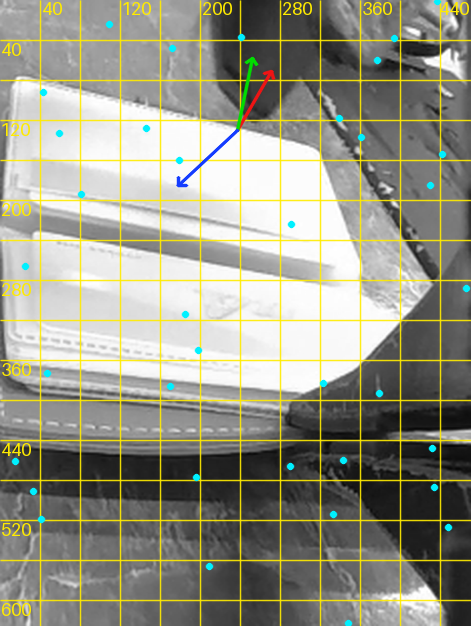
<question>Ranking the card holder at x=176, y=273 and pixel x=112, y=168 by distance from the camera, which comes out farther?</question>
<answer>pixel x=112, y=168</answer>
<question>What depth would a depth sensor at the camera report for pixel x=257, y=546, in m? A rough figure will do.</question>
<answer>0.14</answer>
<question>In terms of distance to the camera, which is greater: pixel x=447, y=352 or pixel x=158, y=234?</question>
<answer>pixel x=158, y=234</answer>
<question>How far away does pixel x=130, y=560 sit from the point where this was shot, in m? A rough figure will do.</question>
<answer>0.13</answer>
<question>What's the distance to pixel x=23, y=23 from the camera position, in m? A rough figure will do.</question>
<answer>0.33</answer>
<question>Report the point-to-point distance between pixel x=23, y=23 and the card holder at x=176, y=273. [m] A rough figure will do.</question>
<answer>0.20</answer>
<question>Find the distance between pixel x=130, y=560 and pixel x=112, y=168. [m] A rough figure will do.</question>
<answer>0.11</answer>
